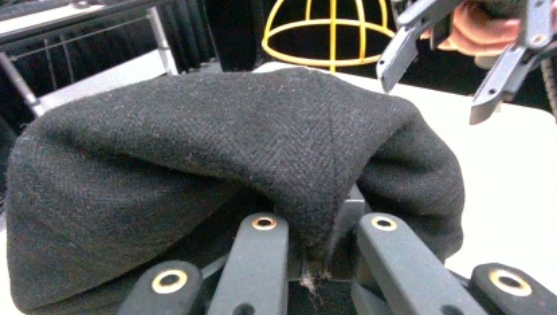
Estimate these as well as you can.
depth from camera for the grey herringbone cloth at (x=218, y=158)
I'd estimate 7.7 cm.
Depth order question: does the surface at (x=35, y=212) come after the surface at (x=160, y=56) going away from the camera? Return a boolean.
False
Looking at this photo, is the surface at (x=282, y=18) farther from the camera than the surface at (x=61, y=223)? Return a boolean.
True
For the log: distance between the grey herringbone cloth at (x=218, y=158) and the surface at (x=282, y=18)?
Looks like 174.4 cm.
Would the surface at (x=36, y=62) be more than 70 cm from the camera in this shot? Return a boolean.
True
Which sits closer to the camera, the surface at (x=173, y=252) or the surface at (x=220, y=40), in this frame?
The surface at (x=173, y=252), it seems.
